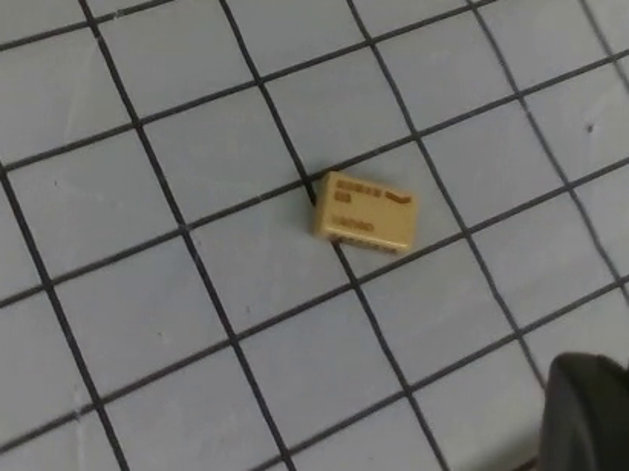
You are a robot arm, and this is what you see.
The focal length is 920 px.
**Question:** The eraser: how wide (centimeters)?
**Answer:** I'd put it at 2.3 cm.

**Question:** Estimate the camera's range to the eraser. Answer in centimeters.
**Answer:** Looks like 32.7 cm.

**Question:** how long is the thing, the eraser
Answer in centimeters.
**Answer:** I'd say 3.7 cm.

